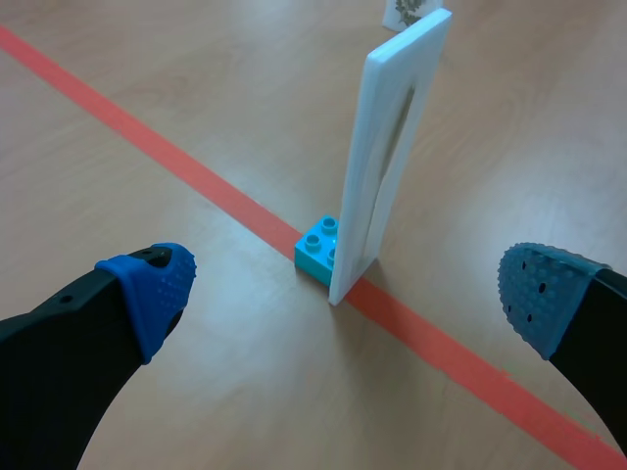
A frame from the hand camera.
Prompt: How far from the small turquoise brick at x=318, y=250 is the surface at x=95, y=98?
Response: 233 millimetres.

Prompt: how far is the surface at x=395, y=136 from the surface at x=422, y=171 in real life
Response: 148 millimetres.

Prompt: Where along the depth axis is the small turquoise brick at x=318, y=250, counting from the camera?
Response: 222 millimetres.

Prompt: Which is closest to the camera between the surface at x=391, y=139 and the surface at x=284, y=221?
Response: The surface at x=391, y=139.

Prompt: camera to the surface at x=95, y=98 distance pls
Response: 308 millimetres.

